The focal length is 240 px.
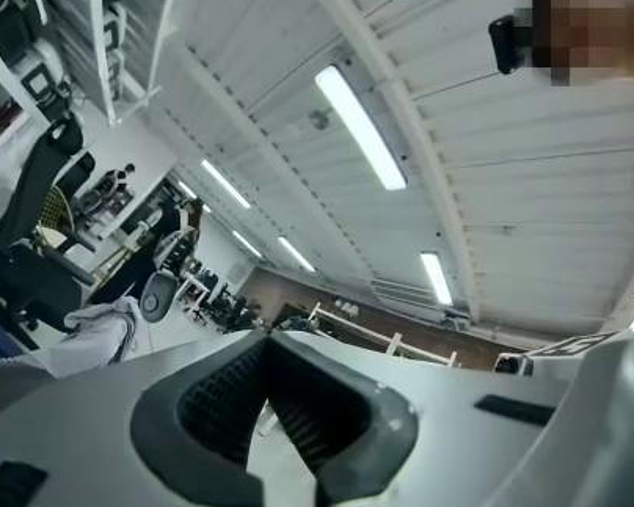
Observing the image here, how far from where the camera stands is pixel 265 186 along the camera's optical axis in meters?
4.104

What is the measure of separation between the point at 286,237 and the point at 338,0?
4.301m

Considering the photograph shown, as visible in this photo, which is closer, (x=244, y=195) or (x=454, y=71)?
(x=454, y=71)

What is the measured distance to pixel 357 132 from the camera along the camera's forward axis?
1.813m

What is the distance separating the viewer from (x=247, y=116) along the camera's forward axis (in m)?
2.766

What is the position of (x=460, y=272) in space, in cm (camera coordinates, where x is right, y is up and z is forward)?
(188.2, -28.3, 303.7)

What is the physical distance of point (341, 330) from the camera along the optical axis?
4.946m

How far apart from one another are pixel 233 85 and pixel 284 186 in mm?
1783

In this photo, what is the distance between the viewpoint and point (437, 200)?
2263mm

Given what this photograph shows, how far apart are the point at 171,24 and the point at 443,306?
5.636m

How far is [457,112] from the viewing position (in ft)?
5.250

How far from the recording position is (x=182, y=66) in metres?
2.342

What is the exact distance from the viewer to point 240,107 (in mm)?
2689

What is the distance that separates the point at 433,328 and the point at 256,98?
15.910 ft

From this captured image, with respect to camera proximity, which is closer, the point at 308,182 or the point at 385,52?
the point at 385,52

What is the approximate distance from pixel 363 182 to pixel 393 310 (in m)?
3.112

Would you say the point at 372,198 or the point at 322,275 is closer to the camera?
the point at 372,198

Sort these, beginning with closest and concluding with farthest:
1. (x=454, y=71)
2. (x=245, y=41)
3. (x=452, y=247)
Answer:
(x=454, y=71) → (x=245, y=41) → (x=452, y=247)

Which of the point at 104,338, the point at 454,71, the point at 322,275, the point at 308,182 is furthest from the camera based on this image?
the point at 322,275

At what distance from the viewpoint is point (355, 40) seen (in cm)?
128.8

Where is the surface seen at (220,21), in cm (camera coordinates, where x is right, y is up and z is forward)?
(-88.4, 239.6, 160.4)

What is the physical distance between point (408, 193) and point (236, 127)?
8.508 feet

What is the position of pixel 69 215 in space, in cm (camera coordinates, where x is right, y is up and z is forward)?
(-202.8, 23.9, 129.8)
